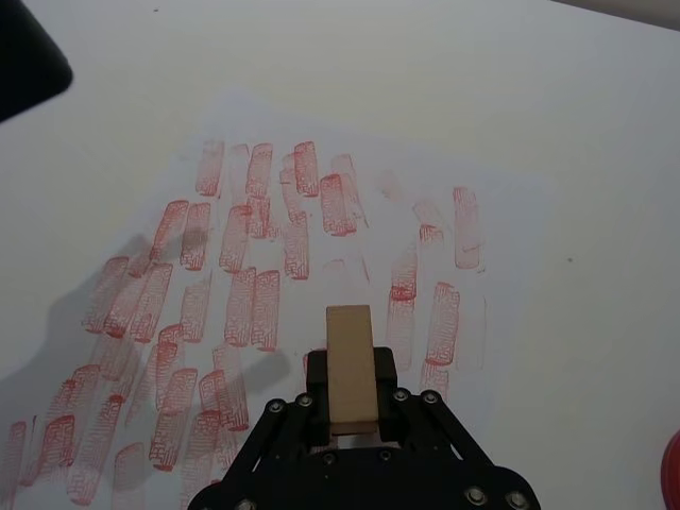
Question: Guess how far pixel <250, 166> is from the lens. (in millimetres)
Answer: 244mm.

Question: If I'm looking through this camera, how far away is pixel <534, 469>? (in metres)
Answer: 0.168m.

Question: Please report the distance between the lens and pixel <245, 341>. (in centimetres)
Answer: 19.8cm.

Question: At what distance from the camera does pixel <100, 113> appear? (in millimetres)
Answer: 271mm.

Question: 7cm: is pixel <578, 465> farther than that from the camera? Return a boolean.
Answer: True

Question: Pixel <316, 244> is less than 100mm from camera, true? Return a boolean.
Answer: False

